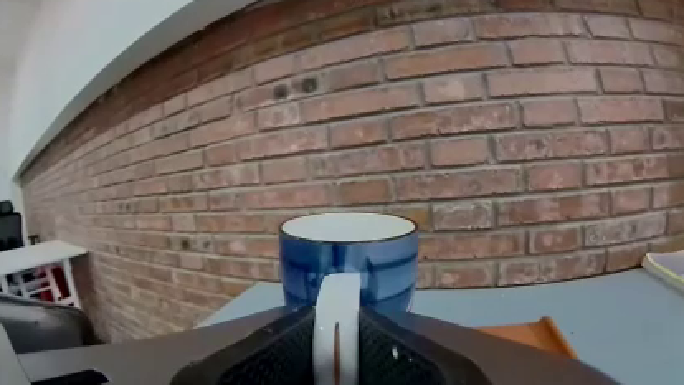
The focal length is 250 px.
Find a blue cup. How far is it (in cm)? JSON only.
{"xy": [375, 247], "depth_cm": 11.5}
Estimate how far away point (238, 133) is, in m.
0.569
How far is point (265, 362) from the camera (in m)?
0.068
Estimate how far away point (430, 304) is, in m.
0.402
